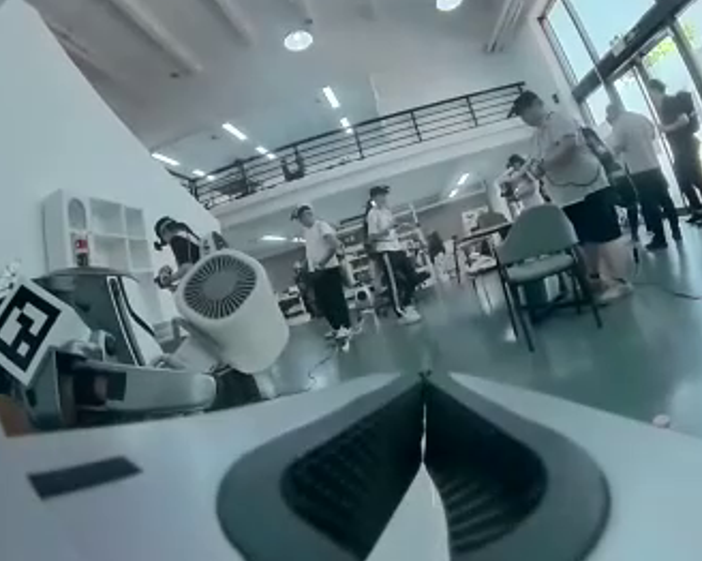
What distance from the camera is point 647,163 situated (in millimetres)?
2198

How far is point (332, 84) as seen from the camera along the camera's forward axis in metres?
6.456

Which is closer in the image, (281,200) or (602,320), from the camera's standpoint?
(602,320)

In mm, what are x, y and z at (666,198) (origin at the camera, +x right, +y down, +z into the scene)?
(3162, -714, 2215)

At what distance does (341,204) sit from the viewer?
6.675 m

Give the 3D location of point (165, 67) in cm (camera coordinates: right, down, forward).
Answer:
(-432.0, -434.7, 596.0)

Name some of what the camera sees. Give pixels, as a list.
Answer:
- dryer [225,309]

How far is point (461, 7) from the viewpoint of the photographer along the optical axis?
518.6cm

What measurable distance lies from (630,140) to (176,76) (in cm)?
875.0

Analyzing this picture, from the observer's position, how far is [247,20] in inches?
212.97

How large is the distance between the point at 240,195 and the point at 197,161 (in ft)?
6.552

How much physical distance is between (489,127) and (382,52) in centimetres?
298.9

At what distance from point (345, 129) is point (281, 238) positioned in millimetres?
2604

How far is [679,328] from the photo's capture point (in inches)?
41.45

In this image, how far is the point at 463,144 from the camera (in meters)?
5.541

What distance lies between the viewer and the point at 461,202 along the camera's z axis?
660.1 centimetres

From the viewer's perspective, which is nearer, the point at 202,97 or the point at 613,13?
the point at 613,13

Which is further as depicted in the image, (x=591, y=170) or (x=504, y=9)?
(x=504, y=9)
